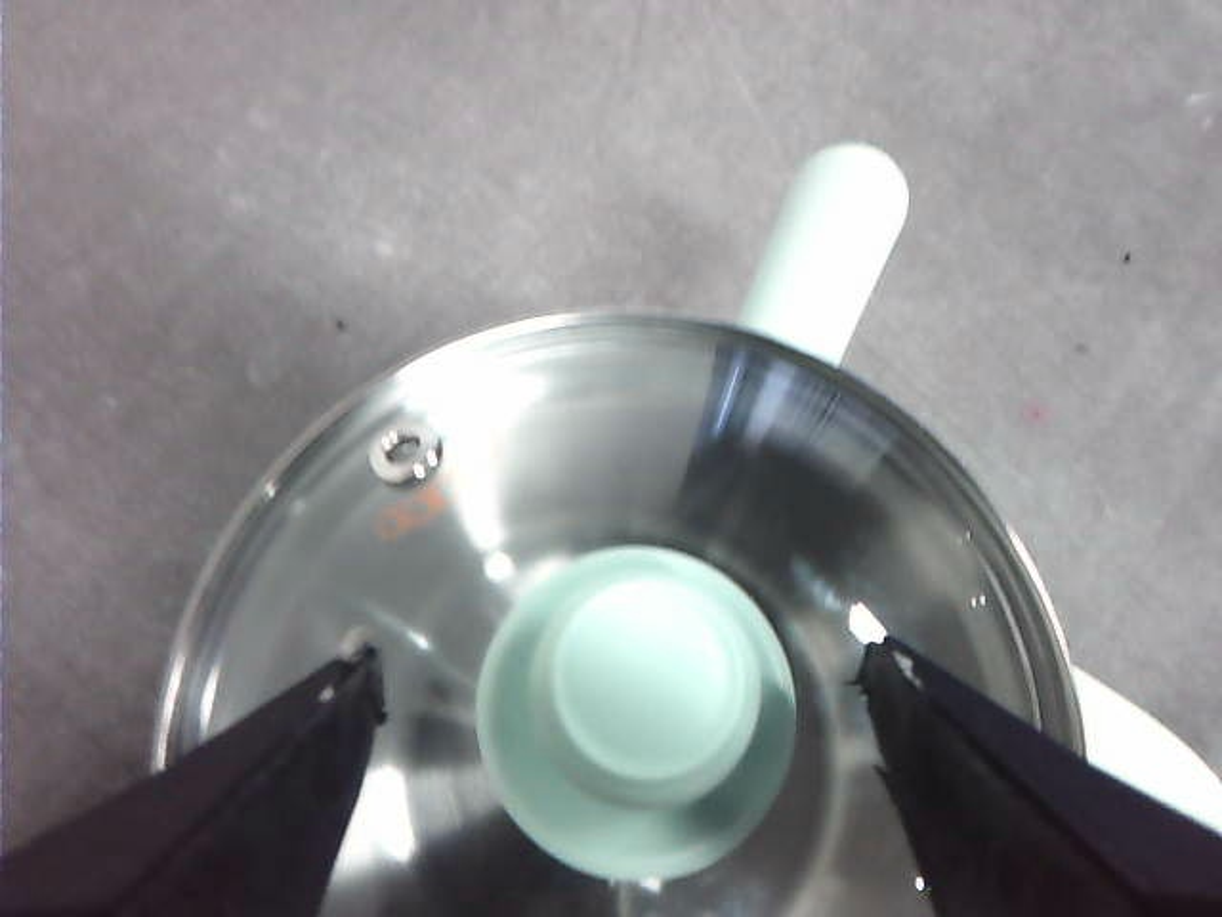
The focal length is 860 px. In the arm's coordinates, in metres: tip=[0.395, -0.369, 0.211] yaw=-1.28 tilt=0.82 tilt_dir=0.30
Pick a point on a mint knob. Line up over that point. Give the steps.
Mint knob: pixel (646, 679)
Going straight down, the gripper lands at: (632, 667)
Error right in the image ≈ 0.002 m
Error up in the image ≈ -0.004 m
Image right, in the arm's axes = (cos(yaw), sin(yaw)) = (cos(-1.28), sin(-1.28)) = (0.287, -0.958)
Image up, in the arm's axes = (-sin(yaw), cos(yaw)) = (0.958, 0.287)
Move = error right · image right + error up · image up = 0.002 · (0.287, -0.958) + (-0.004) · (0.958, 0.287) = (-0.003, -0.003) m
Goal = tip + move = (0.395, -0.369) + (-0.003, -0.003) = (0.392, -0.372) m
Length of the move = √((-0.003)² + (-0.003)²) = 0.004 m
Already lined up (within 0.02 m)? 0.004 < 0.02, so yes
